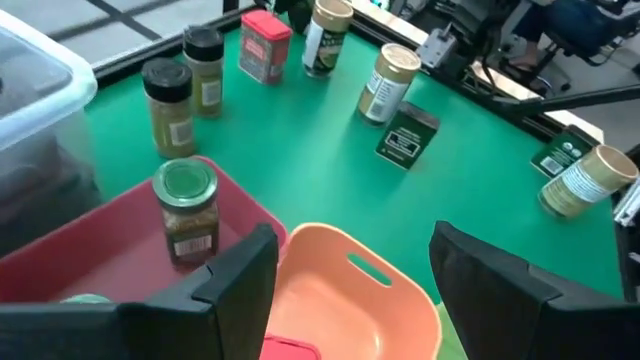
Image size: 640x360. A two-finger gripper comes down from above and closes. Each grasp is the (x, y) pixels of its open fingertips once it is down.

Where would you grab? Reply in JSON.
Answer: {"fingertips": [[384, 116], [433, 147]]}

